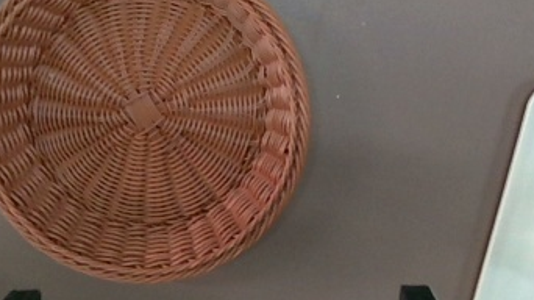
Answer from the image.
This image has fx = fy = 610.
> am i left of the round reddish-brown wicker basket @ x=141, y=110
No
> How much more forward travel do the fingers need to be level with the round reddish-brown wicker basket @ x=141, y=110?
Roughly 39.4 centimeters
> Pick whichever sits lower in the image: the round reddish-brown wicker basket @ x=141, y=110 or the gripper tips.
The gripper tips
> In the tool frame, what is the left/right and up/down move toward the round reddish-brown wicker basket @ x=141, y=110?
Left by 9.7 centimeters / down by 4.6 centimeters
